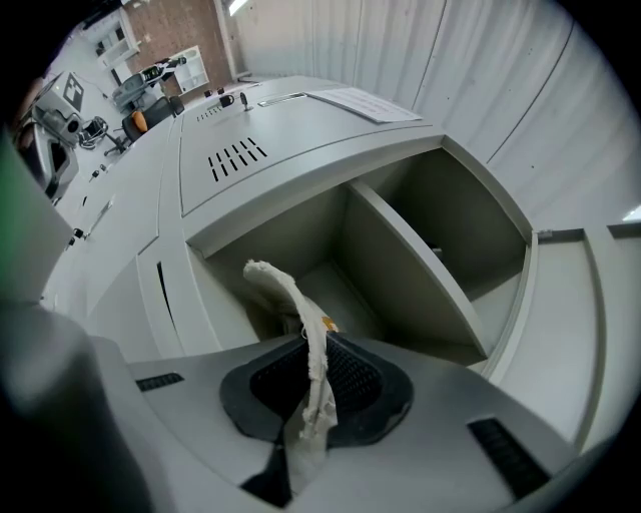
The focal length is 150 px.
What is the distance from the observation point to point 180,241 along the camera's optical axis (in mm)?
100

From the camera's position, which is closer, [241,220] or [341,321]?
[241,220]

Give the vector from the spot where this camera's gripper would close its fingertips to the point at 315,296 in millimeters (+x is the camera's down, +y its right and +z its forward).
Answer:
(65, -9, 345)

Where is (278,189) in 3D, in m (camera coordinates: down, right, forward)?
(-0.059, -0.037, 0.124)

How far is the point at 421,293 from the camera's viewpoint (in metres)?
0.19

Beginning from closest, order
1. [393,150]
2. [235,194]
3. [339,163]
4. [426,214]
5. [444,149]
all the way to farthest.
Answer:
[235,194], [339,163], [393,150], [444,149], [426,214]

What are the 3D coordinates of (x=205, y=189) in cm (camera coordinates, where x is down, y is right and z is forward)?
(-6.7, -11.4, 12.1)

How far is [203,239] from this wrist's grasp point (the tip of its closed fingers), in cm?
11.6

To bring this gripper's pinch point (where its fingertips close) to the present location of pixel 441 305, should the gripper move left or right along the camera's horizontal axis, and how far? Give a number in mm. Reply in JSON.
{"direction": "right", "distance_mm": 165}

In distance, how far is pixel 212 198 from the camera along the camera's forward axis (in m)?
0.12

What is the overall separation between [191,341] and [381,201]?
0.23m

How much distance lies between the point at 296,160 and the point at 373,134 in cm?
11.5

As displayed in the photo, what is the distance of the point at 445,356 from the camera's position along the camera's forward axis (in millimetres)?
170

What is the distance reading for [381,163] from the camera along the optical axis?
0.17 m

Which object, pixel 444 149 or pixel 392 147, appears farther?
pixel 444 149

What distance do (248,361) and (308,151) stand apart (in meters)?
0.18

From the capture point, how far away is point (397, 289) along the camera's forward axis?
0.25 m

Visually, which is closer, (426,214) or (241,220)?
(241,220)

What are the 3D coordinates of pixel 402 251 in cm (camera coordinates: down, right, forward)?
(-0.7, 10.6, 18.4)

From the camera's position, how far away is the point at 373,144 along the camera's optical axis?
0.15 metres

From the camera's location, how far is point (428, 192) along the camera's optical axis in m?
0.30

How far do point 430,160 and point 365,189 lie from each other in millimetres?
211

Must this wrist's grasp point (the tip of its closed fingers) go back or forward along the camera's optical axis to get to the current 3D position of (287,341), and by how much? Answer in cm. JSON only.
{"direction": "back", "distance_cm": 1.8}

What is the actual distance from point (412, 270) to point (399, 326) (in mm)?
204

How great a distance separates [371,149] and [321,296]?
0.39 metres

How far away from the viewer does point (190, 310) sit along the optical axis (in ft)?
0.26

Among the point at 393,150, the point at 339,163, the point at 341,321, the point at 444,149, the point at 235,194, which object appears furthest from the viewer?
the point at 341,321
